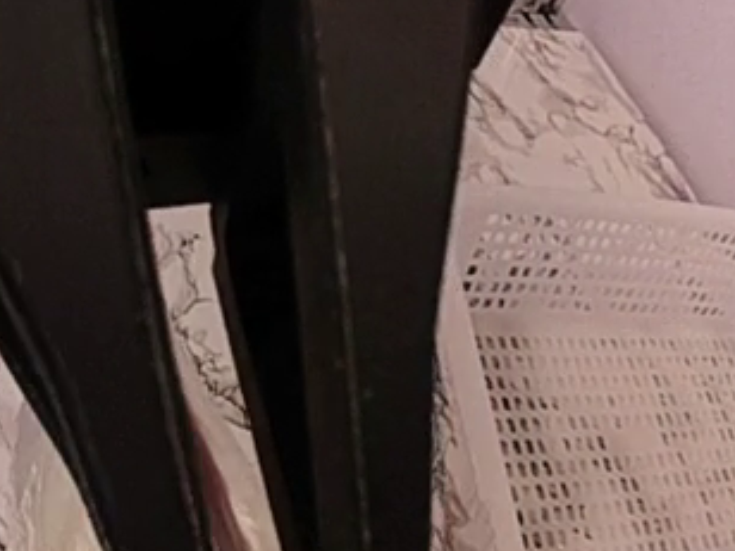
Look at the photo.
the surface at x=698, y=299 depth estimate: 0.618 m
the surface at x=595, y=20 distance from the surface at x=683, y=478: 0.533 m
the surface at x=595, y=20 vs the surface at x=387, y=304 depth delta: 0.802 m
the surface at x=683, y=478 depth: 0.542 m
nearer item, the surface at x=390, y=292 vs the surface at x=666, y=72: The surface at x=390, y=292
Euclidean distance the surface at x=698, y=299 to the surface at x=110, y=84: 0.628 m
